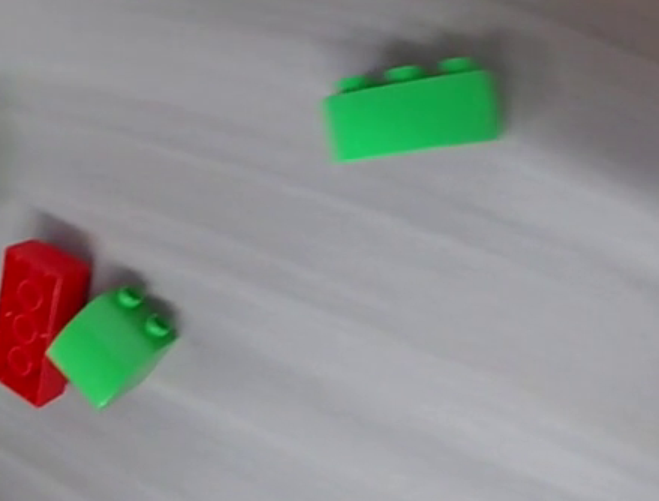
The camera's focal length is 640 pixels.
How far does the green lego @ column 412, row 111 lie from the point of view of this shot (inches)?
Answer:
Approximately 6.6 inches.
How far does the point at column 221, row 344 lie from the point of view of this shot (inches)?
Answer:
Approximately 9.2 inches.
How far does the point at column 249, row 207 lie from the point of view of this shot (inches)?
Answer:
Approximately 8.7 inches.
